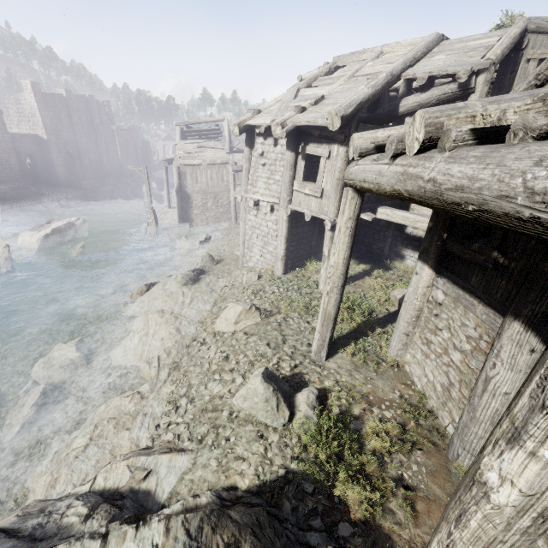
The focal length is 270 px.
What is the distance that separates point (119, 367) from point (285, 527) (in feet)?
22.8

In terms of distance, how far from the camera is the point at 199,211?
26609 millimetres

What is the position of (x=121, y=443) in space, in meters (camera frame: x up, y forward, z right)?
(-3.62, 5.84, -3.26)

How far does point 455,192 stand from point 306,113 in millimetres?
8345

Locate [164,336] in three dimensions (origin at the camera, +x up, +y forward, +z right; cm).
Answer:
(-203, 895, -357)

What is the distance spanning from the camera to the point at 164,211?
29531 mm

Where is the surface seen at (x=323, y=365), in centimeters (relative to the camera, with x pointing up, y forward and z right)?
(-228, 684, 123)

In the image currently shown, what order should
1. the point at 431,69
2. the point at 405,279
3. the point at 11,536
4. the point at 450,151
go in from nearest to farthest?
the point at 450,151
the point at 11,536
the point at 431,69
the point at 405,279

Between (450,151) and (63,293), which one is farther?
(63,293)

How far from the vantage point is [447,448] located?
4949mm

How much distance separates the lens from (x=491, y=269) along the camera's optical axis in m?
4.30

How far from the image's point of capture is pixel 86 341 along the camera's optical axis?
10.3m

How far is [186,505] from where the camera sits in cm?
383

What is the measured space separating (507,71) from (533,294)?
370 inches

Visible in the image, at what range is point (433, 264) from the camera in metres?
5.81

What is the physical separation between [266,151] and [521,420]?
1127 centimetres

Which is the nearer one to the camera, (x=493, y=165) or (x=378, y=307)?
(x=493, y=165)

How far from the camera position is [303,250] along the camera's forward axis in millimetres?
12430

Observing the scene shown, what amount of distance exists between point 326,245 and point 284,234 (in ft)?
6.82

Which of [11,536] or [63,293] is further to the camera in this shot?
[63,293]

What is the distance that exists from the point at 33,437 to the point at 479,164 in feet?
32.7

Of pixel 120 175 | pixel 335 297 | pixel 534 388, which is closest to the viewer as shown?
pixel 534 388

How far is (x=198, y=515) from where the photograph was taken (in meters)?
2.69
